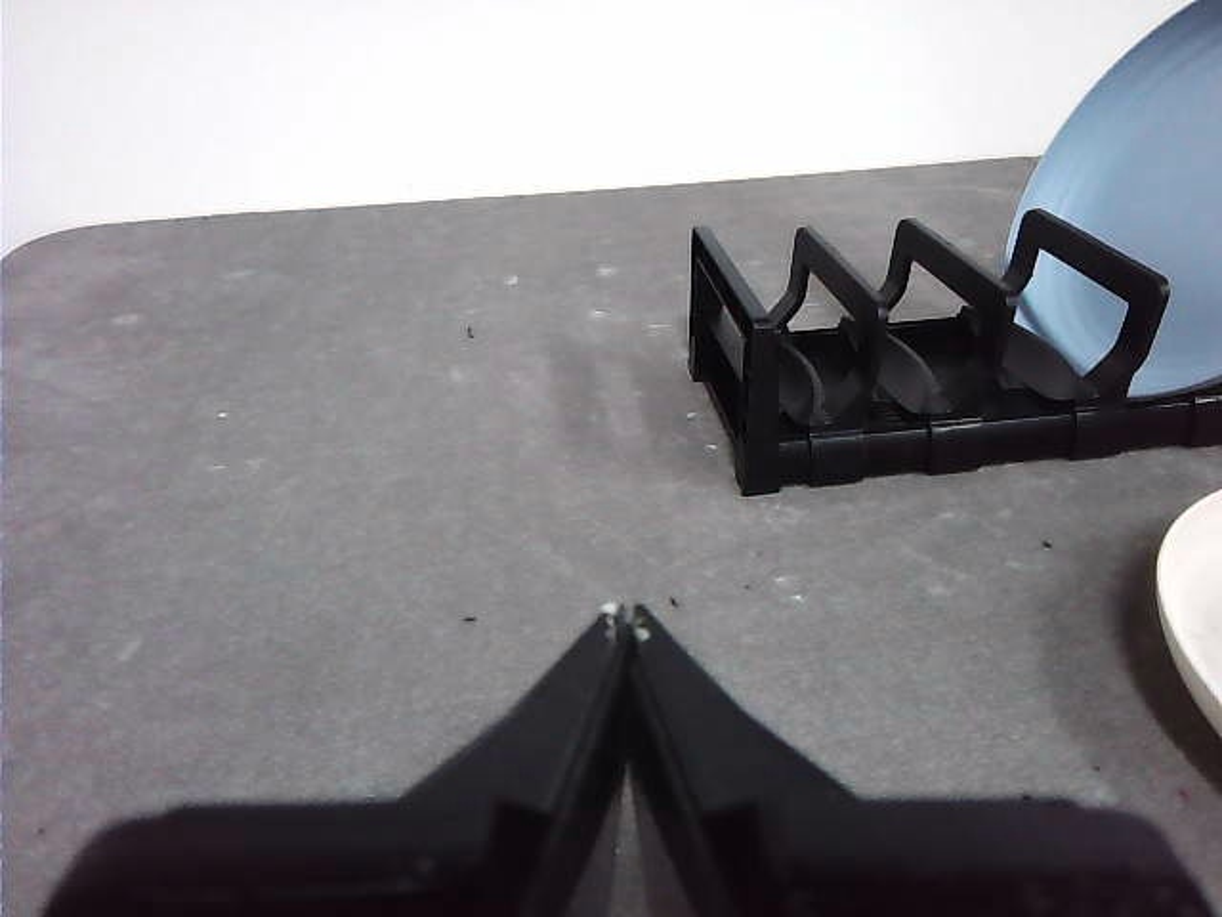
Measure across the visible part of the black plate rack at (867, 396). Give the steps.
Actual span ≈ 20.5 cm
Opposite edges: (689, 363), (1155, 338)
Apparent span = √((1155 − 689)² + (363 − 338)²) = 467 px
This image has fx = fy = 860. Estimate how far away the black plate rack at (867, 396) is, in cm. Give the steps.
Distance = focal length × actual span ÷ apparent span = 860 × 20.5 ÷ 467 = 37.8 cm
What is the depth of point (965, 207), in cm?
68.4
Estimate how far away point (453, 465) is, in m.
0.388
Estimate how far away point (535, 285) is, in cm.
56.8
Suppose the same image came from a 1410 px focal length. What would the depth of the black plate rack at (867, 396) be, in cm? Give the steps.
Distance = focal length × actual span ÷ apparent span = 1410 × 20.5 ÷ 467 = 61.9 cm
